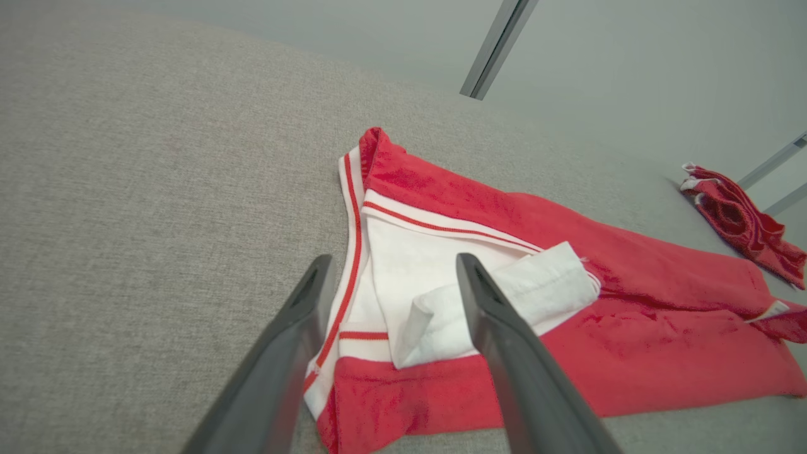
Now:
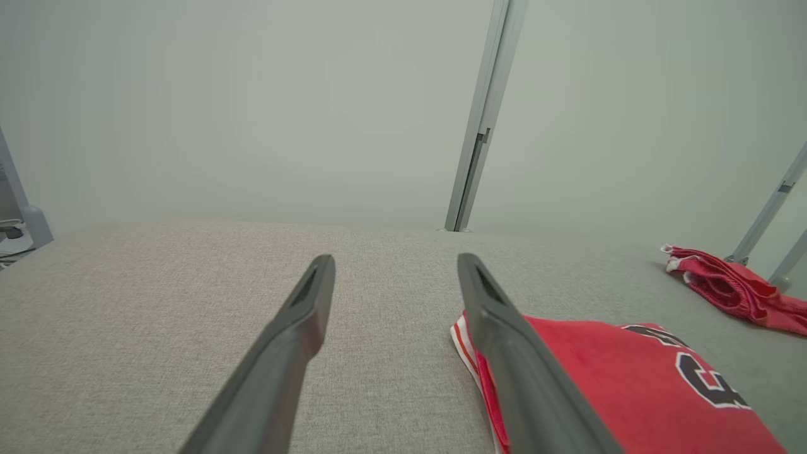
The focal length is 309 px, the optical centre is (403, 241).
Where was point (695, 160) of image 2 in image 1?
[737, 87]
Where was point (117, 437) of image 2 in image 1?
[75, 240]
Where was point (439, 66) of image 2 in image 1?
out of view
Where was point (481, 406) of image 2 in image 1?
hidden
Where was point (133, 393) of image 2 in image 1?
[93, 192]
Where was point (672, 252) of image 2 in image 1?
[693, 171]
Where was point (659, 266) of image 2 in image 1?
[673, 183]
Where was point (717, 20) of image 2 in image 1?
out of view
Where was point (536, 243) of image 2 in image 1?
[564, 130]
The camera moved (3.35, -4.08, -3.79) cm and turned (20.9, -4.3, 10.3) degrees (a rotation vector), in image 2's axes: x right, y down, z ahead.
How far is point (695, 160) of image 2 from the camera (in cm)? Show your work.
Same point in image 1: (737, 87)
Lens distortion: too large to triangulate
Depth by eye ≈ 82.5 cm
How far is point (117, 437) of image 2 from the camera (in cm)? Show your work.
Same point in image 1: (75, 240)
Lens distortion: too large to triangulate
Depth by eye ≈ 17.3 cm
